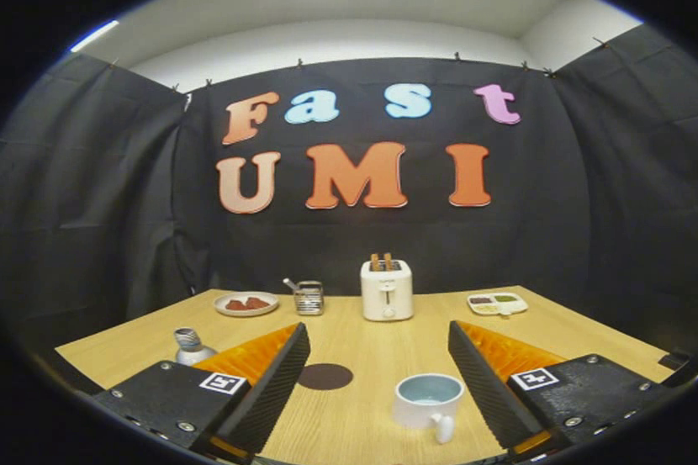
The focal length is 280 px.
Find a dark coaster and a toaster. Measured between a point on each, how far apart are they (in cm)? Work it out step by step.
Dark coaster: pixel (325, 377), depth ≈ 38.9 cm
Toaster: pixel (382, 276), depth ≈ 63.1 cm
Gap in the image plane ≈ 18.5 cm
Depth gap = 63.1 − 38.9 = 24.2 cm
Straight-line distance = √(gap in the image plane² + depth gap²) = √(18.5² + 24.2²) = 30.5 cm
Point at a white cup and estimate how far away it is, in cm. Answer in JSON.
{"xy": [426, 391], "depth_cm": 29.8}
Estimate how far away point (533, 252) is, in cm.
86.1
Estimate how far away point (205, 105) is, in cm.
92.7
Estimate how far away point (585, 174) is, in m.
0.851
